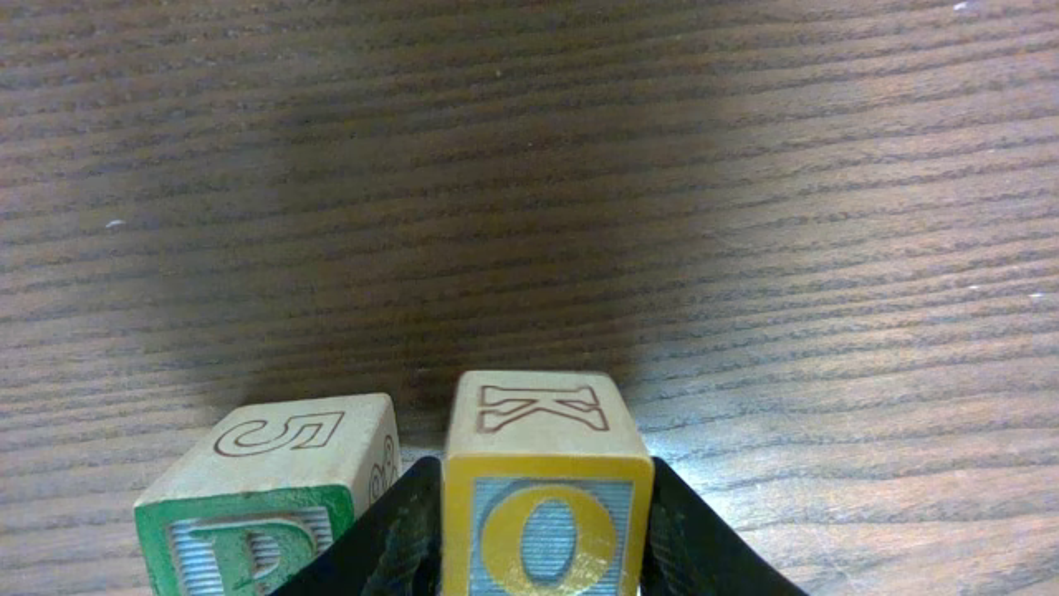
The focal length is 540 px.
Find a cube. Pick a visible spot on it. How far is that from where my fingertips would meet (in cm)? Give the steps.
Where the fingertips would meet: pixel (528, 489), depth ~ 9.5 cm
Cube: pixel (550, 469), depth ~ 7.3 cm
Forward = object depth - fingertip depth = 7.3 - 9.5 = -2.2 cm
Right of the fingertips ~ 0.3 cm
Down from the fingertips ~ -1.1 cm
Straight-line distance = sqrt(forward**2 + right**2 + down**2) = sqrt((-2.2)**2 + 0.3**2 + (-1.1)**2) = 2.5 cm
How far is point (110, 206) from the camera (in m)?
0.091
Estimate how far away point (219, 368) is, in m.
0.099
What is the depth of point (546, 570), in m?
0.076
